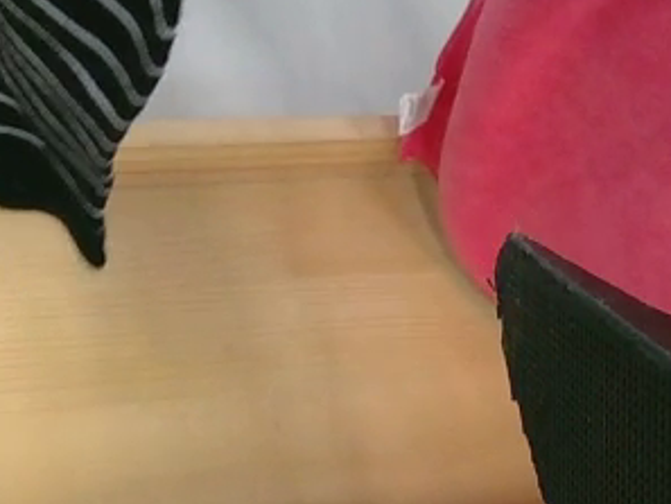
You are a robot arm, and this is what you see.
Is the spot at pixel (405, 254) or is the spot at pixel (595, 392) the farther one from the camera? -> spot at pixel (405, 254)
Is the spot at pixel (565, 32) or is the spot at pixel (317, 453) the farther one from the camera? -> spot at pixel (317, 453)
Find the depth of the spot at pixel (276, 471). Use cm. -> 45.5
